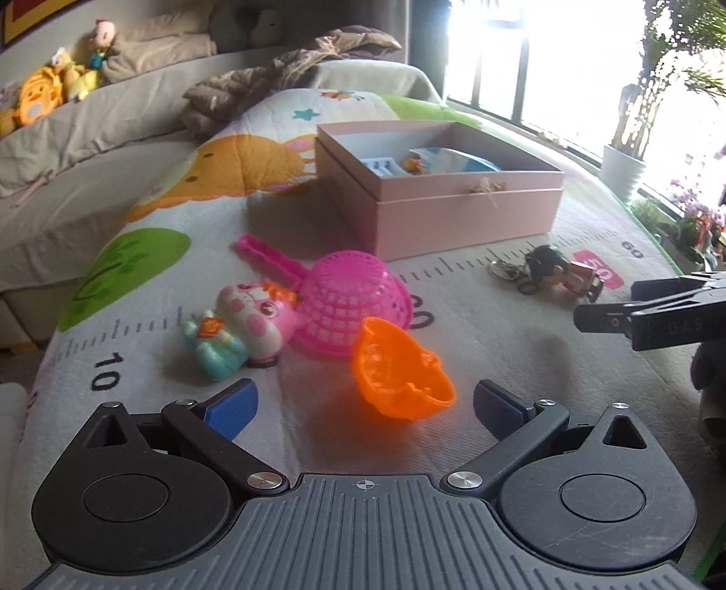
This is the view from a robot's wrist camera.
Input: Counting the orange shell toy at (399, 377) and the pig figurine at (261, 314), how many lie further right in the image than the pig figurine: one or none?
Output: One.
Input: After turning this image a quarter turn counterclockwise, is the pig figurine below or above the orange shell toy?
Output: Below.
